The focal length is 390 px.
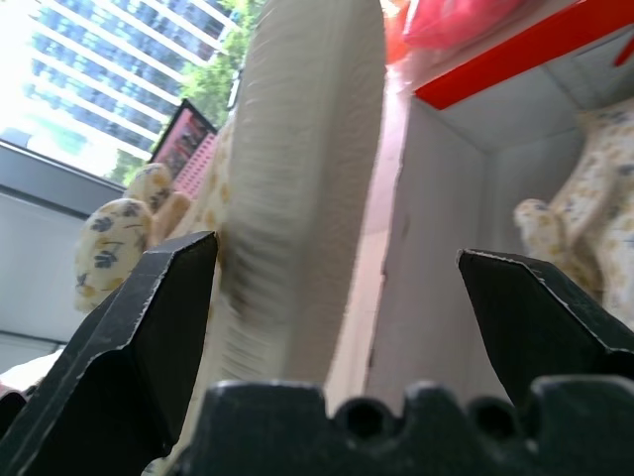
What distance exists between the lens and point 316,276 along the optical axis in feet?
0.31

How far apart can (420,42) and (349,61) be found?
29.5 centimetres

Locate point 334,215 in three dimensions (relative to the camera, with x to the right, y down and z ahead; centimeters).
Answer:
(0.5, -0.5, 9.3)

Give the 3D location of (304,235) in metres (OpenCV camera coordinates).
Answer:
(-0.002, -0.001, 0.089)

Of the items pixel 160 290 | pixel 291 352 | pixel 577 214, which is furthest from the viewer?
pixel 577 214

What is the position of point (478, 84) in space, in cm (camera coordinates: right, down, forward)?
(9.6, -8.8, 22.5)

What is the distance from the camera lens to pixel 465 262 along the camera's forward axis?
0.10 meters

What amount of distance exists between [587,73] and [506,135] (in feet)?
0.20

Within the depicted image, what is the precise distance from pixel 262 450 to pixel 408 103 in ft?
0.76

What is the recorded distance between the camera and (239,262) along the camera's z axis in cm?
9.8

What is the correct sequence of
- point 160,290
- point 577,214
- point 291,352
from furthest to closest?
point 577,214 > point 291,352 > point 160,290

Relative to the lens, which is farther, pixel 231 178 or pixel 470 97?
pixel 470 97

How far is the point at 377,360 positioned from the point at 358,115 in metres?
0.13

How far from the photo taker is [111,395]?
0.06 meters

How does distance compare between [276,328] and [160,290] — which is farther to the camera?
[276,328]

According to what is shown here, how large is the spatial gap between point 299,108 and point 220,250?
0.137 ft

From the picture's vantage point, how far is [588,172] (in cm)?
16.6

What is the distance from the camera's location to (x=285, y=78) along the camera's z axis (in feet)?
0.30

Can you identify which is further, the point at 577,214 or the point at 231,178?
the point at 577,214

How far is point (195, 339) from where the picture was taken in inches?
3.13

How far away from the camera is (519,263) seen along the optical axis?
7.8 centimetres

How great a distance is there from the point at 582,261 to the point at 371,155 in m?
0.12

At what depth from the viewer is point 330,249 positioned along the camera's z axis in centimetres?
9.4
